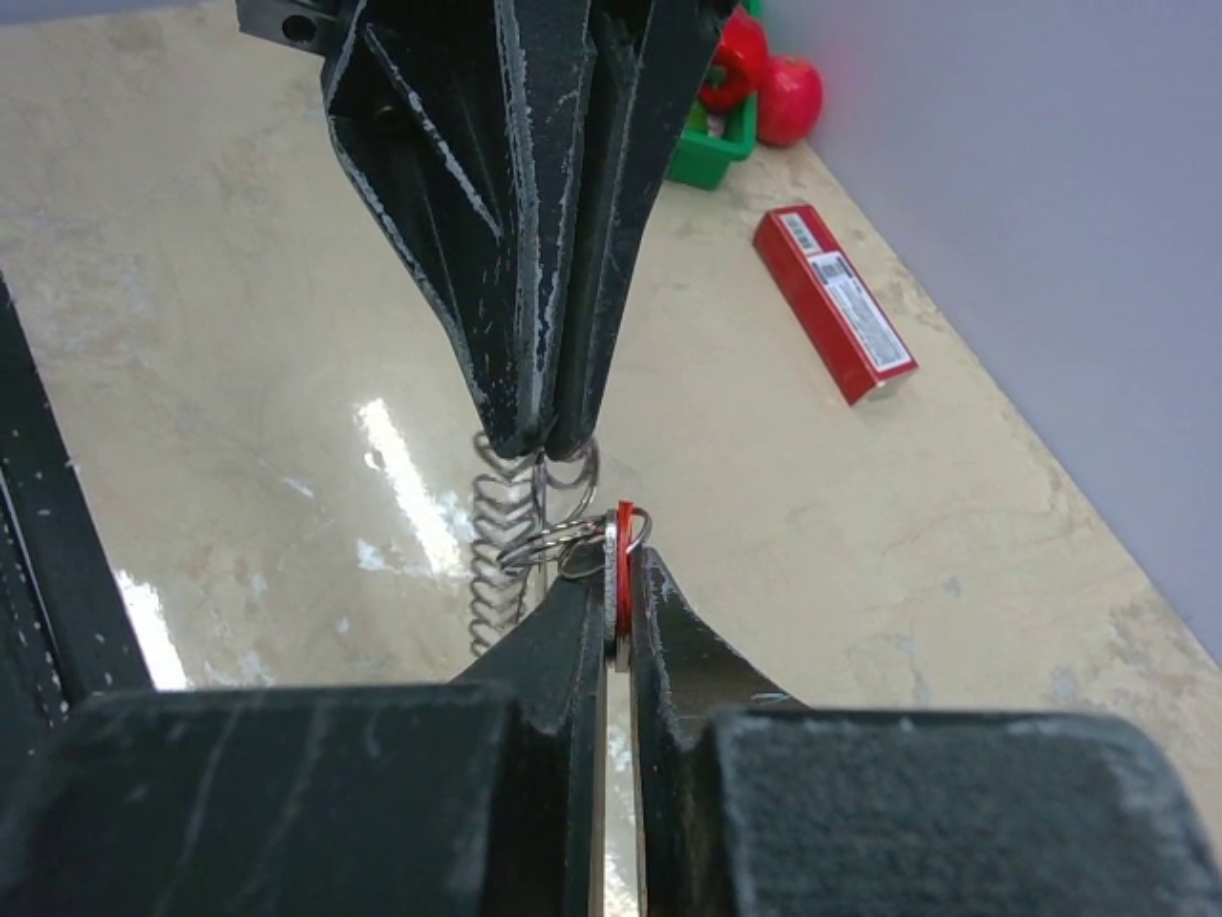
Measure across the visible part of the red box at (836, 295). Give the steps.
Real span ~ 6.2 cm
Edges: (798, 319), (862, 280)
Span in the image = sqrt((862 - 798)**2 + (319 - 280)**2) = 75 px
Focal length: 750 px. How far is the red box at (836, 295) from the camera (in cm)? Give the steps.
Distance = focal length * real span / span in the image = 750 * 6.2 / 75 = 62.0 cm
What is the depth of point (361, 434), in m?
0.532
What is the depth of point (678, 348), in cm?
62.7
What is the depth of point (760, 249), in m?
0.687
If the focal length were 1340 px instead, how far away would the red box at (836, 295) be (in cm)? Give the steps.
Distance = focal length * real span / span in the image = 1340 * 6.2 / 75 = 110.8 cm
